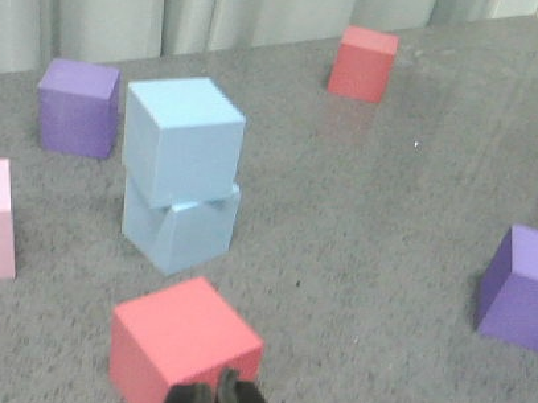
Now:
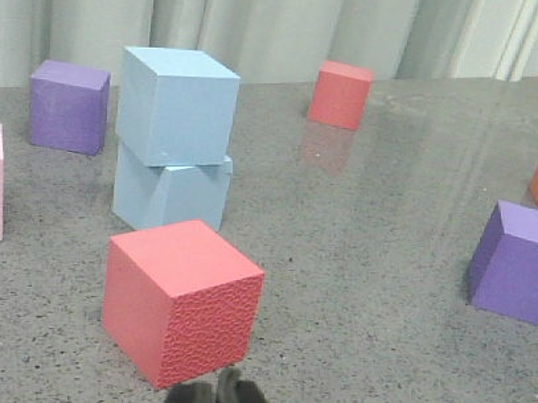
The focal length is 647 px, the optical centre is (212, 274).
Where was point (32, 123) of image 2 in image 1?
[42, 129]
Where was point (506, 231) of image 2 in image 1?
[515, 269]
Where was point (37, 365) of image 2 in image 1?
out of view
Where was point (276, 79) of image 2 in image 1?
[299, 34]
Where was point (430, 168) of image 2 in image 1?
[452, 151]
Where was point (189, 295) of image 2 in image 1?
[188, 378]
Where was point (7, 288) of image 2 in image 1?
[20, 337]
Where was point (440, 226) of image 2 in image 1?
[455, 230]
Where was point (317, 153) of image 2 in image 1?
[335, 139]
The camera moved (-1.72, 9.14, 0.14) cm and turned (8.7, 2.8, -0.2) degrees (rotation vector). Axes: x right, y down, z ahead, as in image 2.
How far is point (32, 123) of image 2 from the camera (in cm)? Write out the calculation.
Match in image 1: (42, 129)
Lens distortion: small
Without the rotation = (42, 129) rotated by (-8.7, -2.8, 0.2) degrees = (12, 228)
Shift in y = 228 − 123 = 105 px
Pixels from centre = 228 − 274 = -46 px
Depth = (focal length × move down − pixels from centre × move ahead) / shift = (647 × 9.14 − (-46) × 0.14) / 105 = (5913.58 − (-6.44)) / 105 = 5920.02 / 105 = 56.4 cm
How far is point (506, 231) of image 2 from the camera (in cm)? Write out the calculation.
Match in image 1: (515, 269)
Lens distortion: small
Without the rotation = (515, 269) rotated by (-8.7, -2.8, 0.2) degrees = (480, 368)
Shift in y = 368 − 231 = 137 px
Pixels from centre = 368 − 274 = 94 px
Depth = (focal length × move down − pixels from centre × move ahead) / shift = (647 × 9.14 − 94 × 0.14) / 137 = (5913.58 − 13.16) / 137 = 5900.42 / 137 = 43.1 cm
